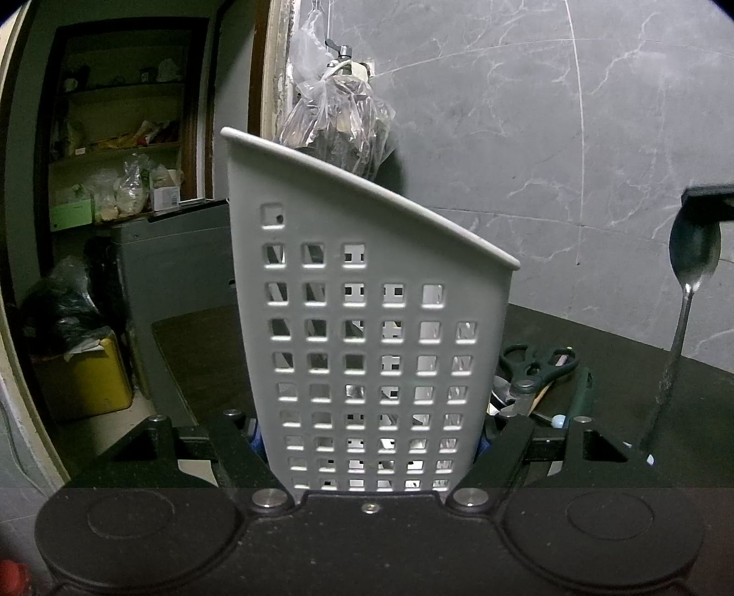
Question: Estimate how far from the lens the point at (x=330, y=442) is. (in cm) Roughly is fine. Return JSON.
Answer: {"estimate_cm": 10}

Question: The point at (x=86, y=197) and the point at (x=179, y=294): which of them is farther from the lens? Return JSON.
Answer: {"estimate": "point at (x=86, y=197)"}

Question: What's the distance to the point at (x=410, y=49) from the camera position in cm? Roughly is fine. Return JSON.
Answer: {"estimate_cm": 53}

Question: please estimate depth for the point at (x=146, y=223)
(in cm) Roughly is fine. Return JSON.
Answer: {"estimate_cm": 85}

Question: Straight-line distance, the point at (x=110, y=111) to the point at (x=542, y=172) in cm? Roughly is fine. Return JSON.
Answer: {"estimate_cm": 202}

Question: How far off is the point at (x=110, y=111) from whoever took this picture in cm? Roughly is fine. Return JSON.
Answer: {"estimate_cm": 119}

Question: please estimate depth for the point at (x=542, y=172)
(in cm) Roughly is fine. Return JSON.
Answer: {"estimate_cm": 43}

